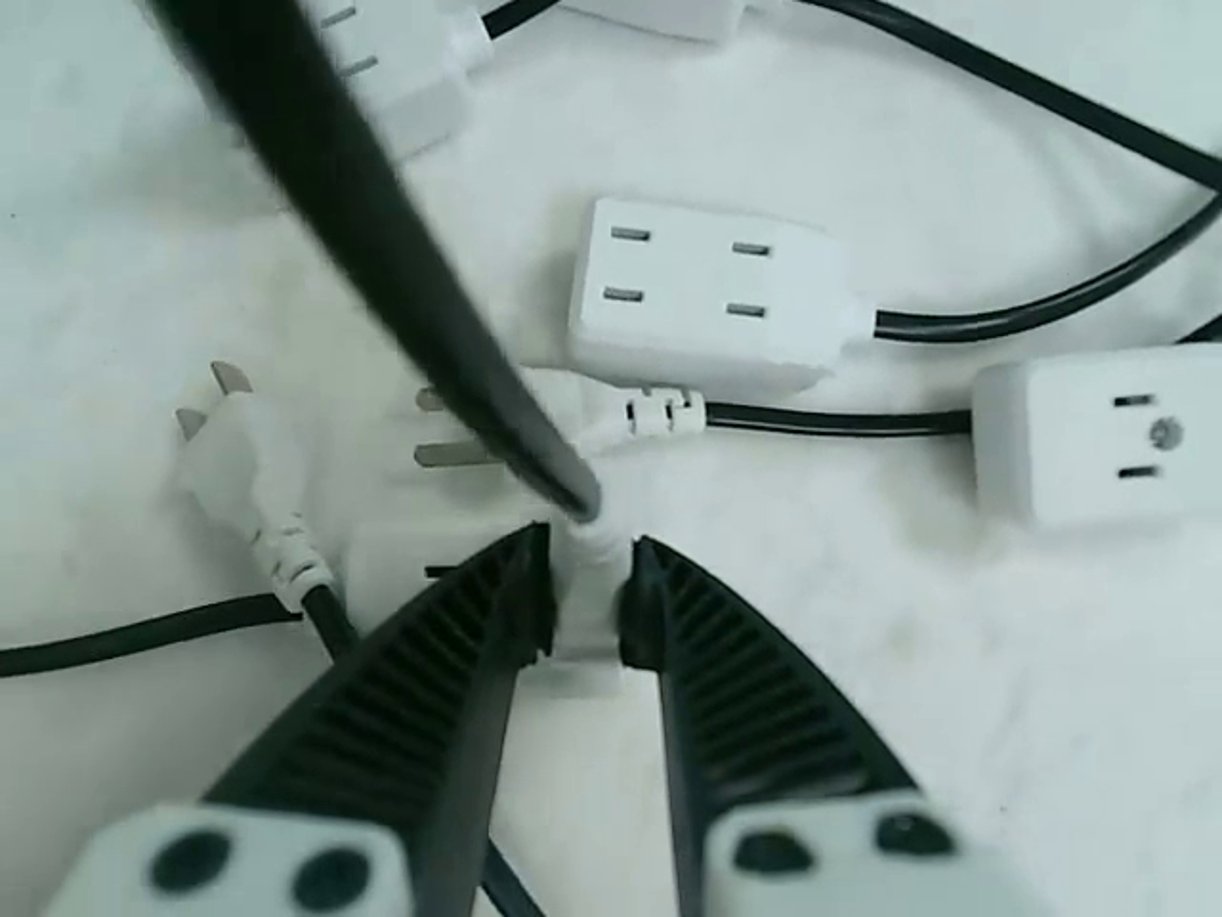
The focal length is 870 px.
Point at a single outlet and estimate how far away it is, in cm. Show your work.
Location: (1098, 442)
Edge pixels: (1093, 354), (1108, 524)
Apparent size = √((1108 - 1093)² + (524 - 354)²) = 171 px
True size ≈ 3.0 cm
Distance = focal length · true size / apparent size = 870 · 3.0 / 171 = 15.3 cm
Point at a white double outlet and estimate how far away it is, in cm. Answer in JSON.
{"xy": [707, 297], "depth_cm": 16.1}
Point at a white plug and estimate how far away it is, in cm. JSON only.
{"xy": [579, 608], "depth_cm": 13.2}
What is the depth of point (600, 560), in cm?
12.7
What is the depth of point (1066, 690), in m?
0.16
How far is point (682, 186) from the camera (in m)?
0.18
